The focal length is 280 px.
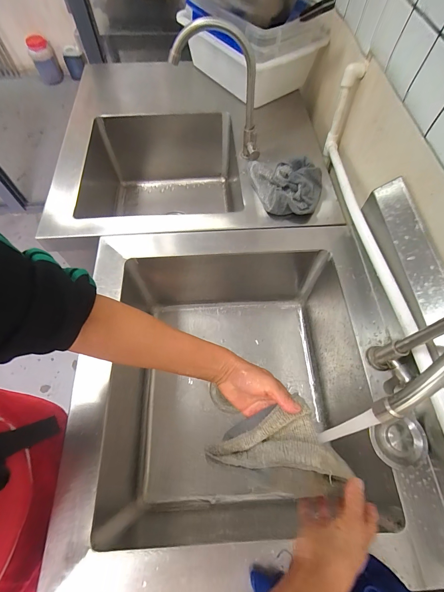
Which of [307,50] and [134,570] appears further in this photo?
[307,50]

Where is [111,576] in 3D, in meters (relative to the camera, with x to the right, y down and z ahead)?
(-0.143, 0.362, 0.363)

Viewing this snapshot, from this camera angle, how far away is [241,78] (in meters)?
0.762

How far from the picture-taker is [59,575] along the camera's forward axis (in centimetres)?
35.8

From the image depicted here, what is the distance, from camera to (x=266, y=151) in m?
0.909

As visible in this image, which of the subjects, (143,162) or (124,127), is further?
(143,162)

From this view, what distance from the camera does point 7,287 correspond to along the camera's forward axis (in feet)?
0.866

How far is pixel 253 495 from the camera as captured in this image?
0.592 metres

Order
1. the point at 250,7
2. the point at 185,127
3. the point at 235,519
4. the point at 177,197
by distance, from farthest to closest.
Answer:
the point at 177,197 > the point at 185,127 > the point at 250,7 > the point at 235,519

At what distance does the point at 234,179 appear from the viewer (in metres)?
0.988

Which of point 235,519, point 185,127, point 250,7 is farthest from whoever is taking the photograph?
point 185,127

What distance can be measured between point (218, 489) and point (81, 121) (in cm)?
134.0

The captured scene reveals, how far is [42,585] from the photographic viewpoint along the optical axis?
35.5 centimetres

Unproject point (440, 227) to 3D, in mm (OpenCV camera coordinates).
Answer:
(348, -110, 446)

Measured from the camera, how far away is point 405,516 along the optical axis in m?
0.393

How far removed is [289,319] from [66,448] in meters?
0.567

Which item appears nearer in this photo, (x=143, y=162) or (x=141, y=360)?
(x=141, y=360)

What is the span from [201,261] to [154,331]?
278 mm

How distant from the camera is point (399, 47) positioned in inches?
20.02

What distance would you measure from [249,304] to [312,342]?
19.4cm

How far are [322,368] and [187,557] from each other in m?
0.454

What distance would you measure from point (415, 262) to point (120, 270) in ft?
1.739

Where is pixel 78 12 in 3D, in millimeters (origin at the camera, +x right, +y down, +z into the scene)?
(-534, -1055, 1043)
